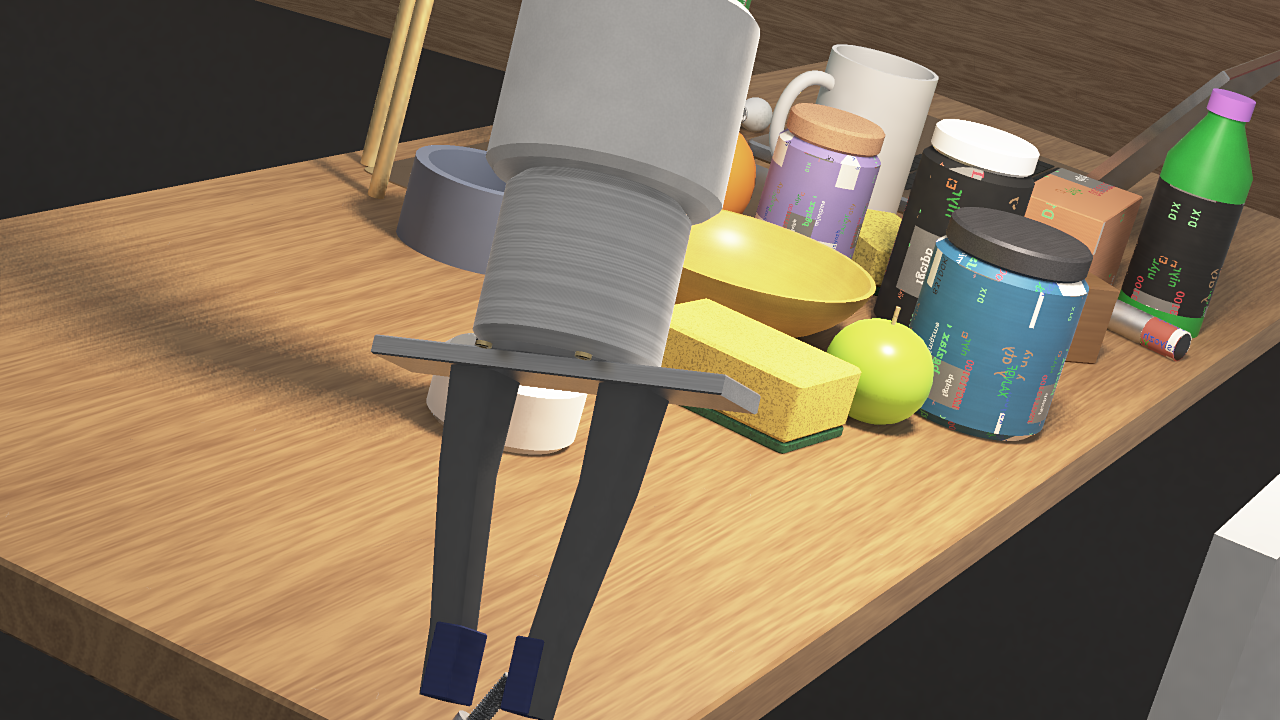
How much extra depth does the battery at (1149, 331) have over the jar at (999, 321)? approx. 0.30 meters
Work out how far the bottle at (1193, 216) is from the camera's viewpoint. approx. 1.83 meters
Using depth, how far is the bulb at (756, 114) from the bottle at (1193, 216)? approx. 0.39 meters
